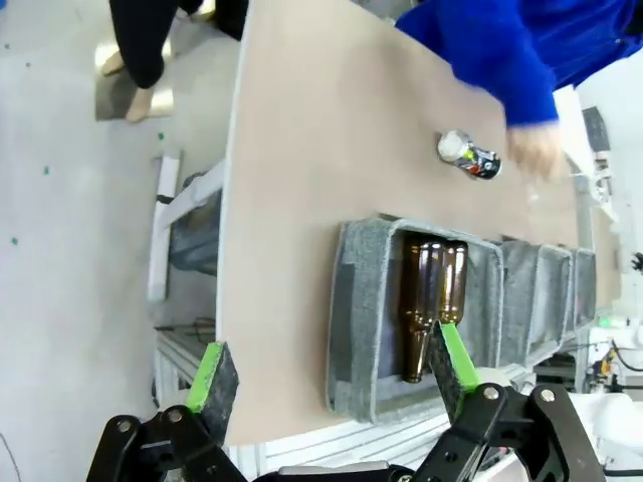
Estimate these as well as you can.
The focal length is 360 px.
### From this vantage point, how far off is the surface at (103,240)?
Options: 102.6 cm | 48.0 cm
102.6 cm

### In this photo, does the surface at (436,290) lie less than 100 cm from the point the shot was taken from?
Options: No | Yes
Yes

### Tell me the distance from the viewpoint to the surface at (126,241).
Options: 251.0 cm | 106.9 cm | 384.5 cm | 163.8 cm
106.9 cm

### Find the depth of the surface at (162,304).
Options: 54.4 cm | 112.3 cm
112.3 cm

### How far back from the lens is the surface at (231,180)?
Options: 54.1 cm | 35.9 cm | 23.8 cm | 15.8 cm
35.9 cm

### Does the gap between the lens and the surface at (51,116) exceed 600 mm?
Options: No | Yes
Yes

